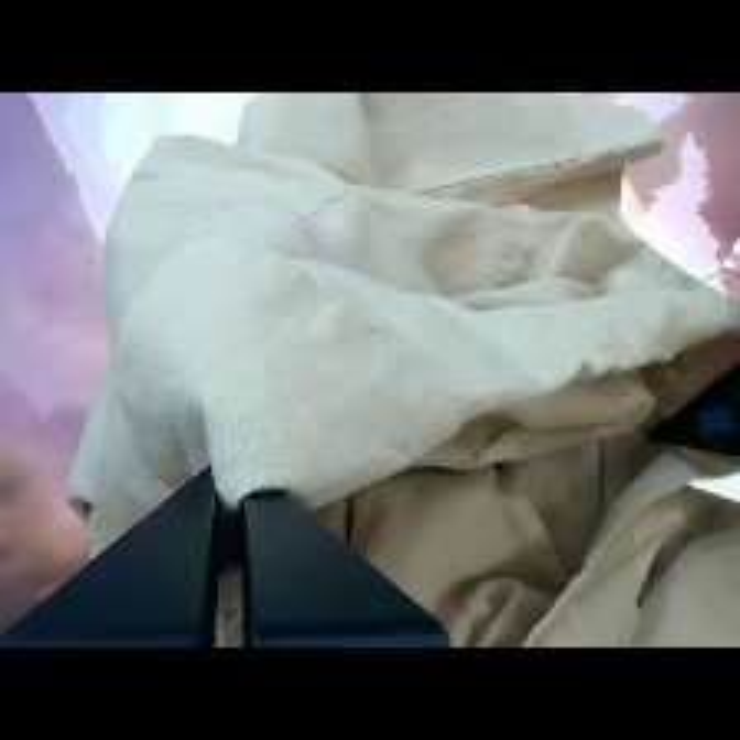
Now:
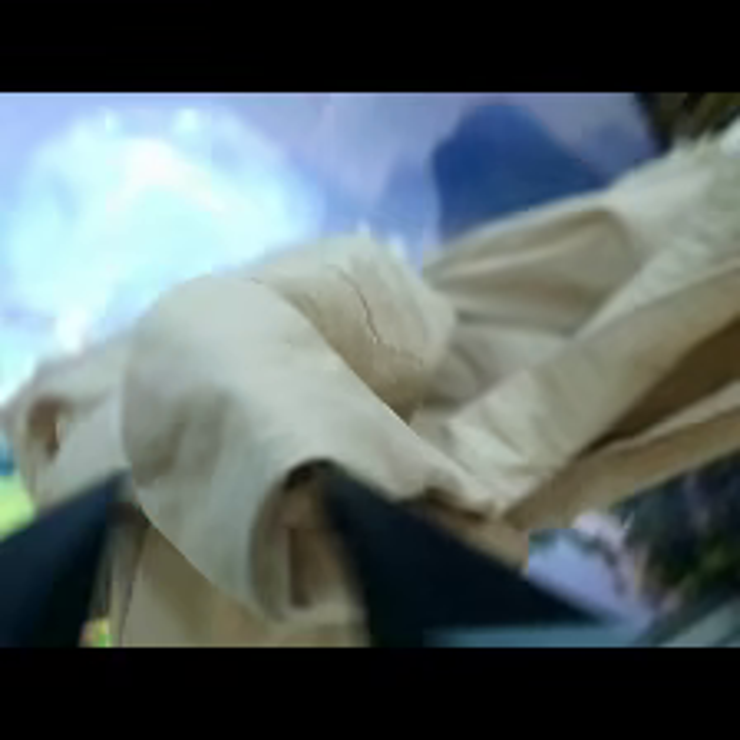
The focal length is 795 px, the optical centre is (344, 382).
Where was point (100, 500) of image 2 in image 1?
on the gripper
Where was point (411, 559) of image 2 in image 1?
on the gripper
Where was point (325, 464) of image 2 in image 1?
moved
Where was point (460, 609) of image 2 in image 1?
on the gripper
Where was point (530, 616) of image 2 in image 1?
on the gripper
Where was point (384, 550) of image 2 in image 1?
on the gripper
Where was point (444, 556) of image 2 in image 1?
on the gripper
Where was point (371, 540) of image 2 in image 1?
on the gripper
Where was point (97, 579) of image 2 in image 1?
on the gripper
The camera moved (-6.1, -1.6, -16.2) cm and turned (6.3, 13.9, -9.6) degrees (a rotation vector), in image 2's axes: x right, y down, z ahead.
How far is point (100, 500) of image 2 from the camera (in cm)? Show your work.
Same point in image 1: it moves with the camera, so can't triangulate
Estimated depth: about 14.3 cm
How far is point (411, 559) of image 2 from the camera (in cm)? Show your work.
Same point in image 1: it moves with the camera, so can't triangulate
Estimated depth: about 11.7 cm
